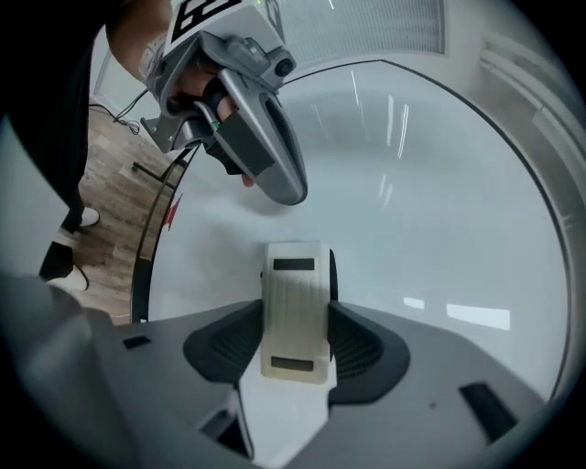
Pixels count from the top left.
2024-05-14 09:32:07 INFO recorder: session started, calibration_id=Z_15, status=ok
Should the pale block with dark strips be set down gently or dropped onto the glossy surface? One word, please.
Gently
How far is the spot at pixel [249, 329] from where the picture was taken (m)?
Maybe 0.08 meters.
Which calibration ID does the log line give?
The log line gives the calibration ID as Z_15.
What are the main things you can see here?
Two grippers, a pale block, a glossy white surface, part of a person
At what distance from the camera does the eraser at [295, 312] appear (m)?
Looks like 0.09 meters.
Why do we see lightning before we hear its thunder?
Light travels much faster than sound, so the flash reaches us first.
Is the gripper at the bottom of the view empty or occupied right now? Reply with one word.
Occupied
